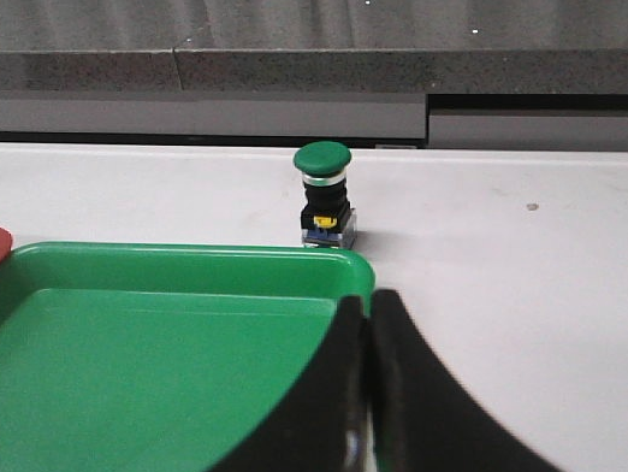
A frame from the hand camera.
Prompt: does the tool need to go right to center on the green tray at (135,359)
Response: No

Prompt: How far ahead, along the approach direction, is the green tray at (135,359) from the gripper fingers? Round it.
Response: 18 cm more.

